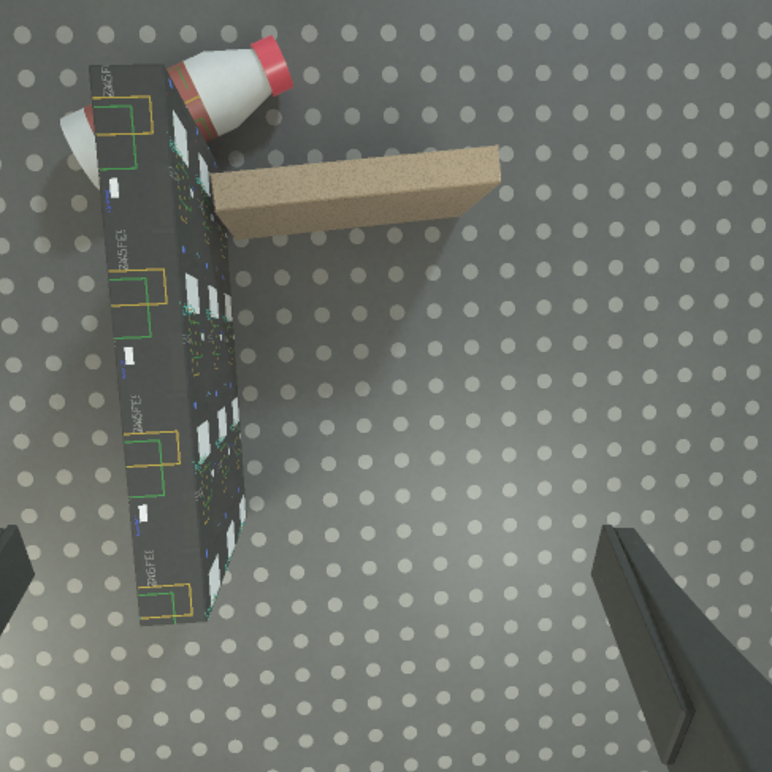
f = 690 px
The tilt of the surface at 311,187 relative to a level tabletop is 0 deg.
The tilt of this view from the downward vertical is 7 deg.
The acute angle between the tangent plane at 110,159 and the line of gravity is 90 deg.
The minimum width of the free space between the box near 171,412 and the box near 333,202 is 0.004 meters.
